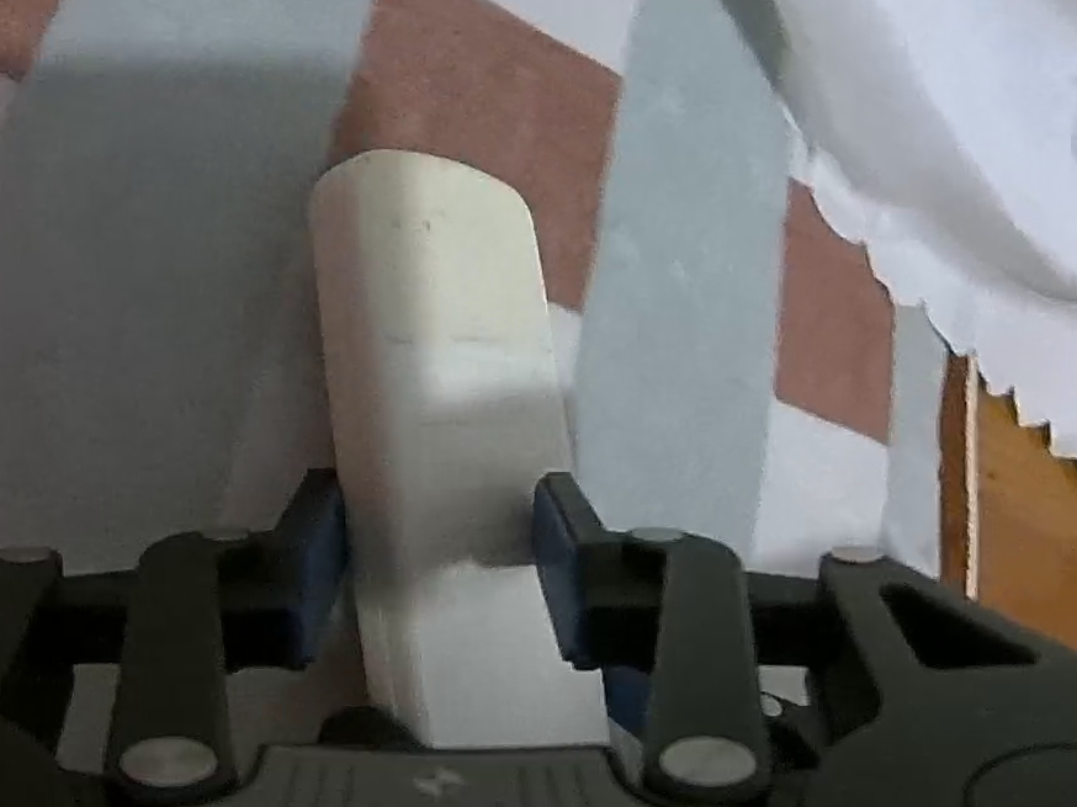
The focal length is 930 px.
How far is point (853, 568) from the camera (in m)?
0.089
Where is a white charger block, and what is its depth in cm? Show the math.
Pixel: (444, 385)
Edge pixels: (338, 467), (568, 437)
Apparent size = sqrt((568 - 338)**2 + (467 - 437)**2) = 232 px
Physical size ~ 3.9 cm
Depth = focal length * physical size / apparent size = 930 * 3.9 / 232 = 15.6 cm
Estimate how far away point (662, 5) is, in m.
0.241
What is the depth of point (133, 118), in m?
0.170
